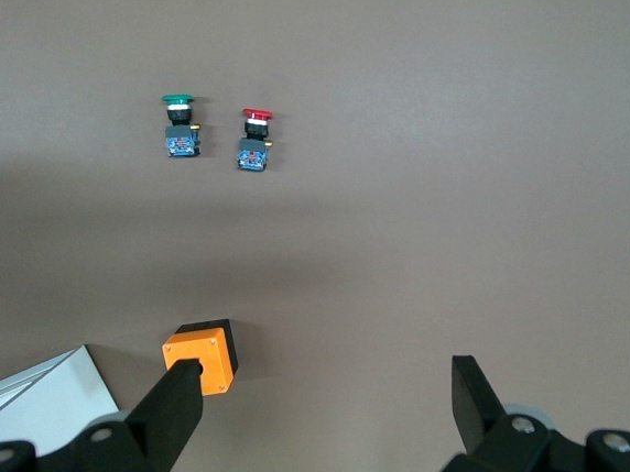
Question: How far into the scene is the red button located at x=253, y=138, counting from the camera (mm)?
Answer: The depth is 554mm.

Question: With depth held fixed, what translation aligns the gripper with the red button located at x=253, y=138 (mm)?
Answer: 117mm left and 107mm up, roughly.

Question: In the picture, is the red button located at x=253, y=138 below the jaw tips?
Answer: No.

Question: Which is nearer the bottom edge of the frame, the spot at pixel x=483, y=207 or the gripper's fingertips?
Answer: The gripper's fingertips are closer to the bottom edge than the spot at pixel x=483, y=207.

